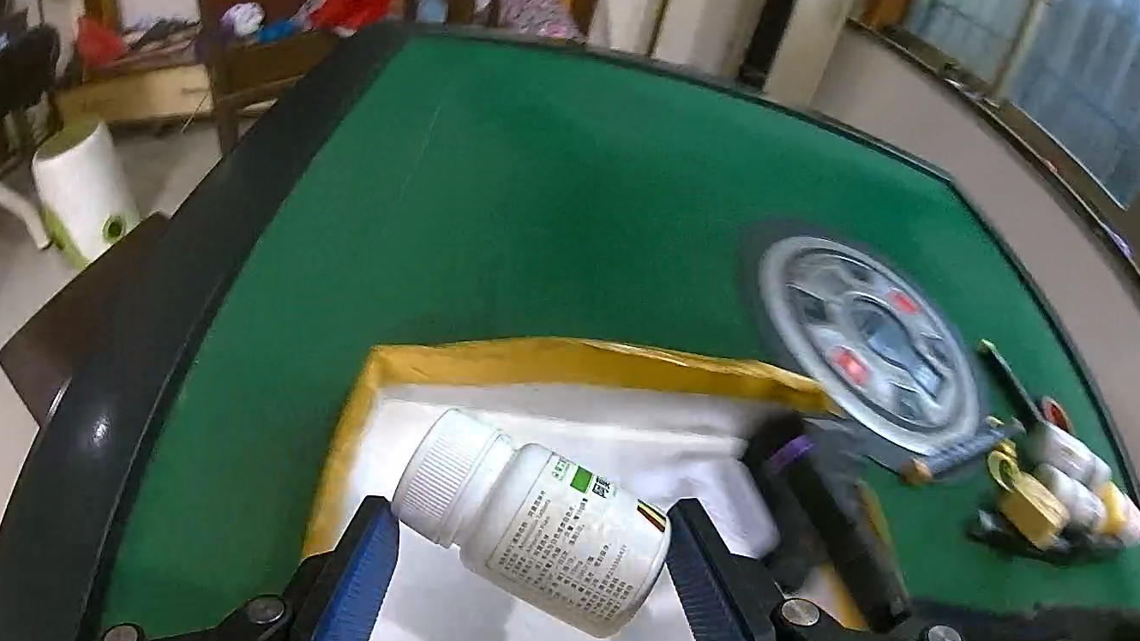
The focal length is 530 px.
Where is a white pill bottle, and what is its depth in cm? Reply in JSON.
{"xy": [536, 524], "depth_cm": 9.2}
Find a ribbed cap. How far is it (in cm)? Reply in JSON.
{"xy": [454, 443], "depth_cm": 10.0}
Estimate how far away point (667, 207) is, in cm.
33.9
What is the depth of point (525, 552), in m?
0.09
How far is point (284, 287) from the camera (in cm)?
23.7
